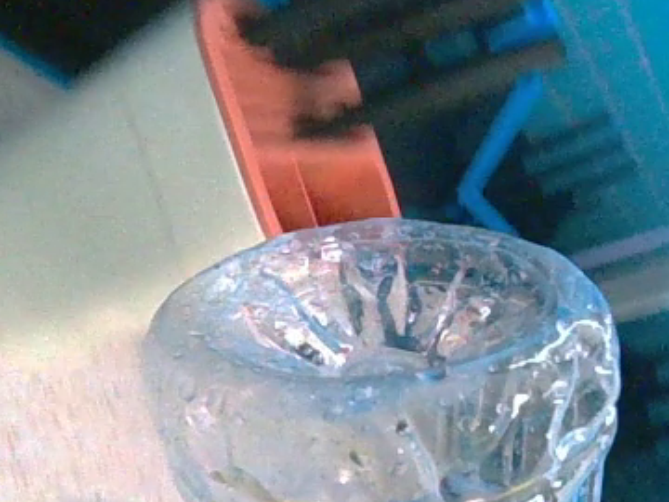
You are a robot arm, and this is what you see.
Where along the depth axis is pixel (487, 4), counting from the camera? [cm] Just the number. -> 31.0
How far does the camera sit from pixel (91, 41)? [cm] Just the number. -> 50.4
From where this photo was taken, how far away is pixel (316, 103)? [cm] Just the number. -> 35.6
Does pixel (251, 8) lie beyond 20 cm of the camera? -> yes
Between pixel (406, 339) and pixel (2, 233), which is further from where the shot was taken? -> pixel (2, 233)
